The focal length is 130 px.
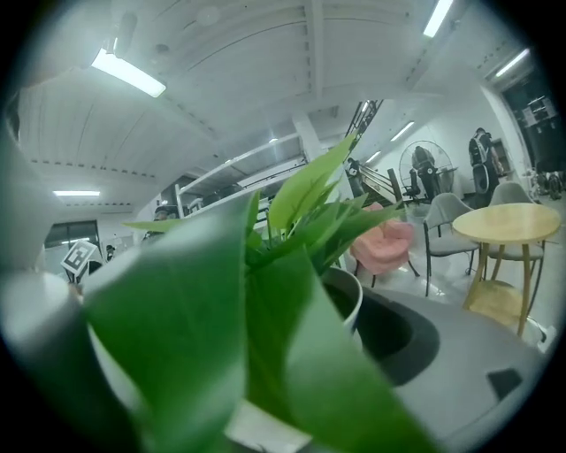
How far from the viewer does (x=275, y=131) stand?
236.4cm

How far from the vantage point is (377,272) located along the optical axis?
3.565ft

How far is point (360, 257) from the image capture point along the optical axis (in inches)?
50.30

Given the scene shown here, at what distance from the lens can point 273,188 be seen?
64.78 inches

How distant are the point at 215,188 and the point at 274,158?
113.5 cm

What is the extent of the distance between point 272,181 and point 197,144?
190.0 cm

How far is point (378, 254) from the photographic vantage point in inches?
40.84

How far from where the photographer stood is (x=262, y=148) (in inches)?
54.92

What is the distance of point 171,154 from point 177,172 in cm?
64.7

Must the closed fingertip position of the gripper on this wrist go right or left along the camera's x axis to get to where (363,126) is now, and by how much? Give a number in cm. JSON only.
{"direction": "right", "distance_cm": 290.2}

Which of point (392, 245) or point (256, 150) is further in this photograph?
point (256, 150)

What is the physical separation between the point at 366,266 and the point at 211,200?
2.070m

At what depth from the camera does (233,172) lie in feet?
5.953

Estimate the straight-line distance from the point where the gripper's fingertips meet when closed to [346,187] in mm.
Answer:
4033

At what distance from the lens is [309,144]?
1.695 metres

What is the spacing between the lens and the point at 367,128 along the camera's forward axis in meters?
3.198

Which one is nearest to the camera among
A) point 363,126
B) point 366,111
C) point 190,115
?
point 190,115

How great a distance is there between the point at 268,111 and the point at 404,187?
4610 mm

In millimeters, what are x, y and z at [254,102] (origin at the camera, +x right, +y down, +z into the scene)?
(-432, -1901, 1621)

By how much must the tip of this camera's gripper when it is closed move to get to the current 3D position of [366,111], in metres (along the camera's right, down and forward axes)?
(2.770, -3.730, 3.034)

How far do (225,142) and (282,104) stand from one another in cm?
126.4

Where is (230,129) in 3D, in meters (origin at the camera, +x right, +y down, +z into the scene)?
(-0.934, -1.712, 2.025)

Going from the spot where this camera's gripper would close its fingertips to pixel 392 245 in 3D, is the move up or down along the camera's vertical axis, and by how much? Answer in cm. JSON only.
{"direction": "down", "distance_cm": 16.0}

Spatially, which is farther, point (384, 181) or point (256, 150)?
point (384, 181)

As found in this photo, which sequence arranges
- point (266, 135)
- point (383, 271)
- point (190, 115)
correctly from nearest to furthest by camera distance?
point (383, 271) < point (190, 115) < point (266, 135)

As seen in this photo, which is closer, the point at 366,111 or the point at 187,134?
the point at 187,134

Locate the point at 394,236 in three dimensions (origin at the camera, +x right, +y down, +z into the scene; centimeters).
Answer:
(121.1, 13.4, 117.7)
